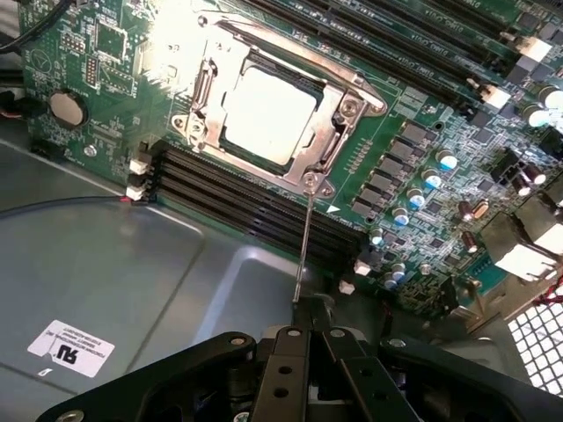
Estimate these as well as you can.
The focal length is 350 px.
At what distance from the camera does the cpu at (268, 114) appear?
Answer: Its depth is about 17.7 centimeters.
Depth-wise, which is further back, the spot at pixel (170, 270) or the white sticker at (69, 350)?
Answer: The spot at pixel (170, 270) sits farther back.
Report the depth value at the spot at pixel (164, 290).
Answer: Somewhere near 19.1 centimeters.
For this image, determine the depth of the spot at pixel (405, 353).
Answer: Roughly 9.8 centimeters.
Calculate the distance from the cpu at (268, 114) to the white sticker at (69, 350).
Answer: It comes to 14.4 centimeters.
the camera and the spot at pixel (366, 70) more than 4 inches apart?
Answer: Yep.
